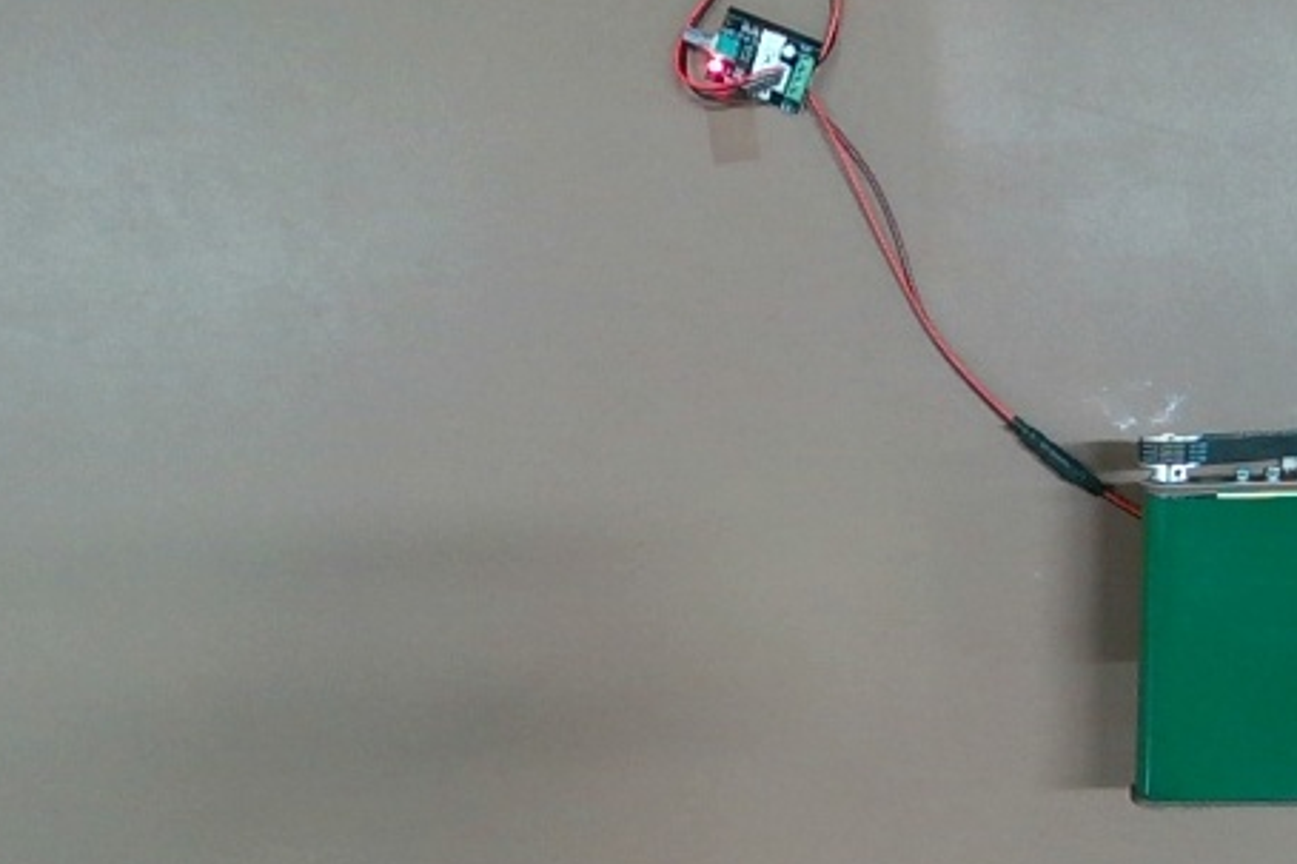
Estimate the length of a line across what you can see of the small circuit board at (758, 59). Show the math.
Actual size ≈ 4.8 cm
Endpoints: (717, 44), (811, 79)
Size in the image = sqrt((811 - 717)^2 + (79 - 44)^2) = 100 px
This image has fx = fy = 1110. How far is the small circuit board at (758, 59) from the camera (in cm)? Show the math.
Depth = focal length * actual size / size in the image = 1110 * 4.8 / 100 = 53.3 cm
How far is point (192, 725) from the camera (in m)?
0.621
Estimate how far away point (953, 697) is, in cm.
59.8
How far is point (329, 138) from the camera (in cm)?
55.4
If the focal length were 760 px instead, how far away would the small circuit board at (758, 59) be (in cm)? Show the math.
Depth = focal length * actual size / size in the image = 760 * 4.8 / 100 = 36.5 cm
